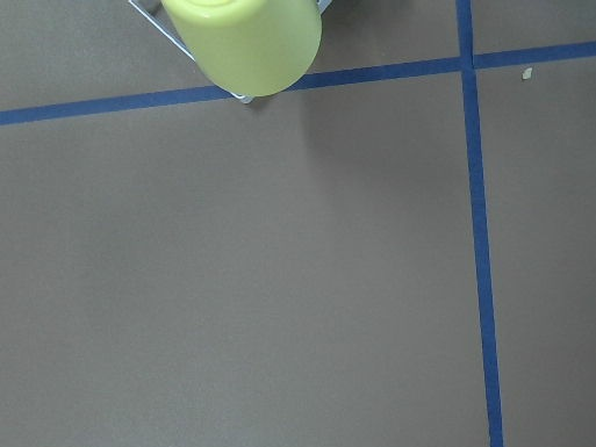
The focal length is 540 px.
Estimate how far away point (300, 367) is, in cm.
39.2
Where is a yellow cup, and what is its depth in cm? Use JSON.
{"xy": [253, 47], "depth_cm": 26.2}
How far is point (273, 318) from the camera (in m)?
0.391
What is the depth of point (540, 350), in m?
0.379
